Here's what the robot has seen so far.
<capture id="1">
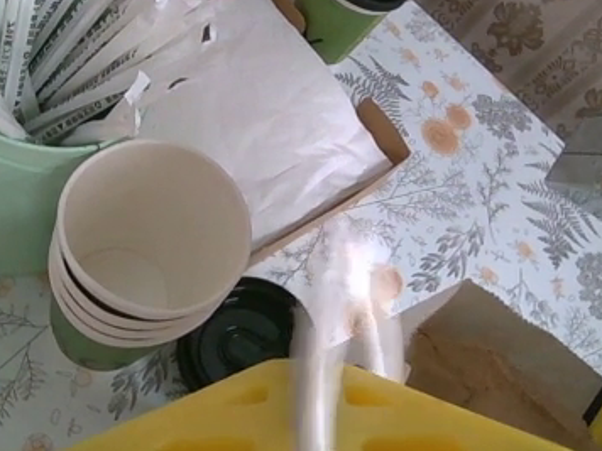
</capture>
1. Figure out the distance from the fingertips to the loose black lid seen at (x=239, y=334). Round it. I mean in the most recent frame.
35 cm
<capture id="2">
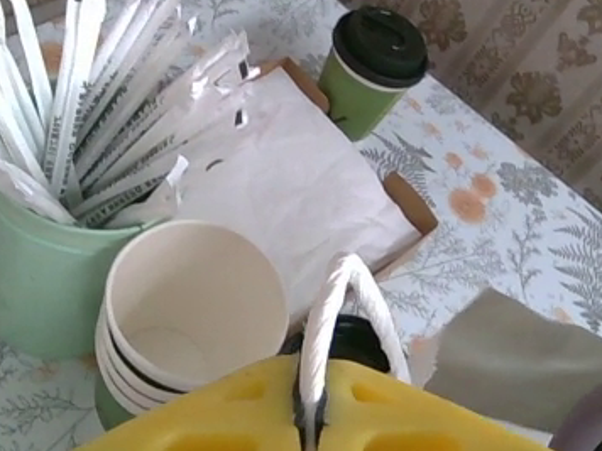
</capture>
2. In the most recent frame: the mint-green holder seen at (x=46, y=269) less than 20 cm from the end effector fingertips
No
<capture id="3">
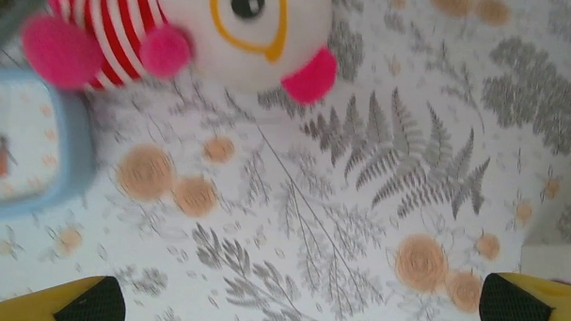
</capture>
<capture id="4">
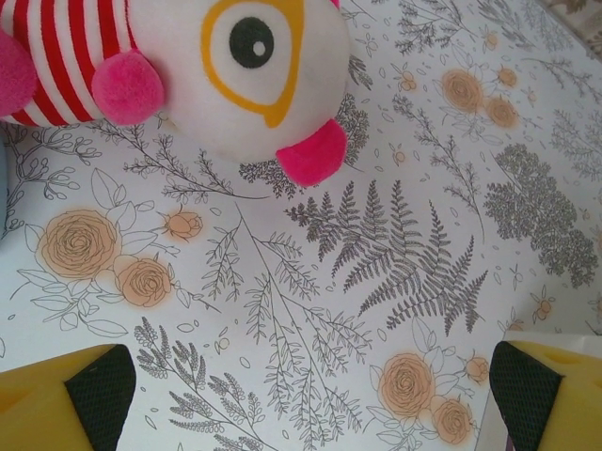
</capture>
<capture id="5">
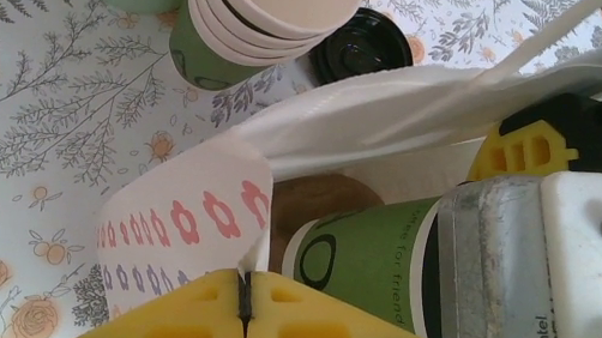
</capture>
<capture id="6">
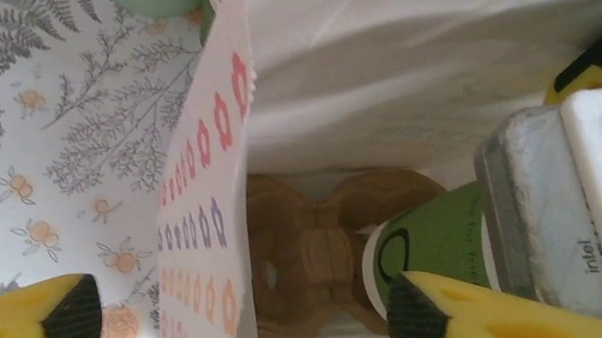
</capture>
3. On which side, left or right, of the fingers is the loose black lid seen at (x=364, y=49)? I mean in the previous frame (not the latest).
Right
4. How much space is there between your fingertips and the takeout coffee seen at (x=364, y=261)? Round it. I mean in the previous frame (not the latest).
11 cm
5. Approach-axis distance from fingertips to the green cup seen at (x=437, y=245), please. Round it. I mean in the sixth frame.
8 cm
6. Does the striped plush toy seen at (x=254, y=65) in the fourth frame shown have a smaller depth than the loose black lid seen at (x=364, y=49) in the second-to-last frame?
Yes
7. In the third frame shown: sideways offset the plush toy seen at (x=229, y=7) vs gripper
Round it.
4 cm to the left
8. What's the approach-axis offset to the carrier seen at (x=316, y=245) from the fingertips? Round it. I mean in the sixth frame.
16 cm
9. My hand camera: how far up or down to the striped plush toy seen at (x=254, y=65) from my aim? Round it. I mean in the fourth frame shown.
6 cm up
